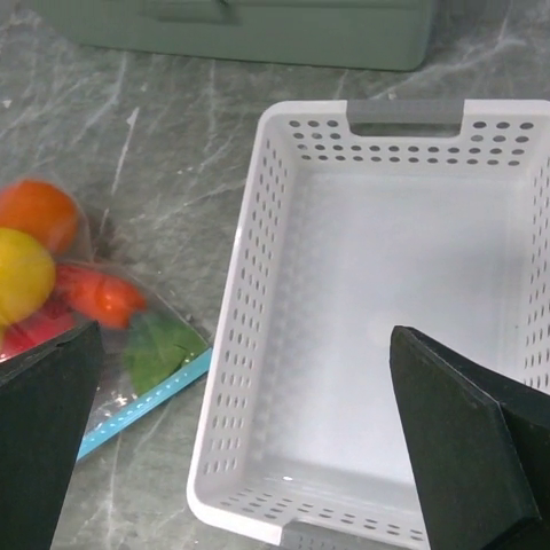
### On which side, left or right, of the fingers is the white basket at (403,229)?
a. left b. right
b

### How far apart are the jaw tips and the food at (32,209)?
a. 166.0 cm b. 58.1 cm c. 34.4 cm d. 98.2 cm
c

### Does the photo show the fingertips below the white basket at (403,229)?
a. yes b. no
a

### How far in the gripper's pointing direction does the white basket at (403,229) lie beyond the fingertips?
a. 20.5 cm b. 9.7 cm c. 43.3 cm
a

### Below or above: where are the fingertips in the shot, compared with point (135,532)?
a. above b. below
a

